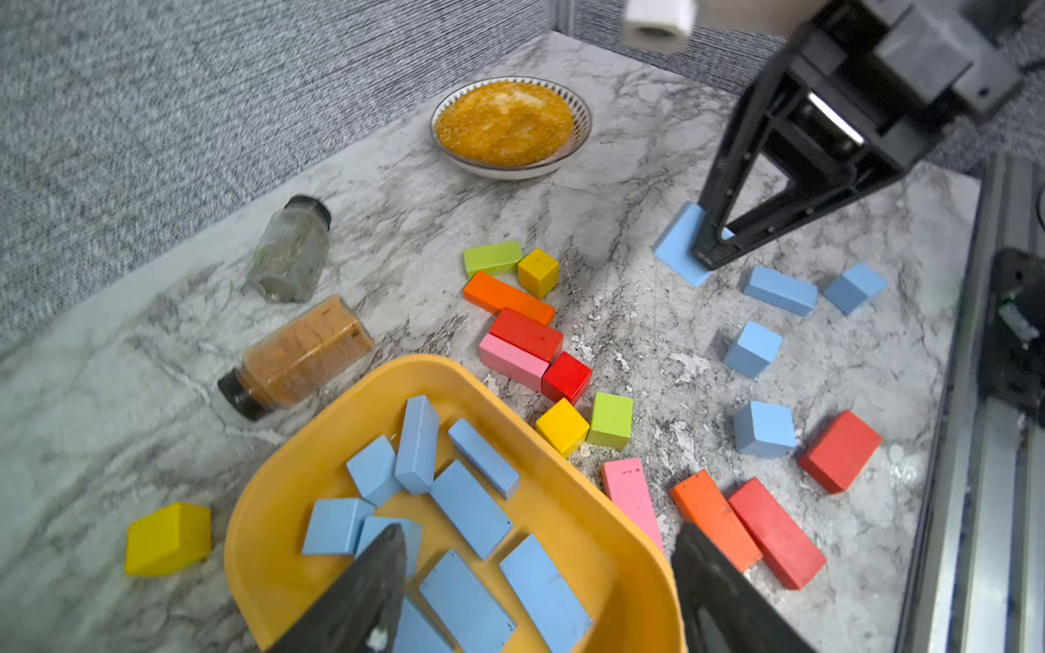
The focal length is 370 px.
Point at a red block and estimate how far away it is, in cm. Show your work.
Pixel: (796, 561)
Opposite edges: (760, 547), (792, 519)
Span in pixels = sqrt((792 - 760)**2 + (547 - 519)**2) = 43 px
True span ~ 3.0 cm
Depth = focal length * true span / span in pixels = 370 * 3.0 / 43 = 25.8 cm
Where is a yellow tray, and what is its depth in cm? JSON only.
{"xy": [607, 559], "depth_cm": 24.3}
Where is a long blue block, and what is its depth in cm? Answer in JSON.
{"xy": [462, 602], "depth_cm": 22.3}
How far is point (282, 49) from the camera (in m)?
0.433
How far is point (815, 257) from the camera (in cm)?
39.2
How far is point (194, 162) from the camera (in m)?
0.414
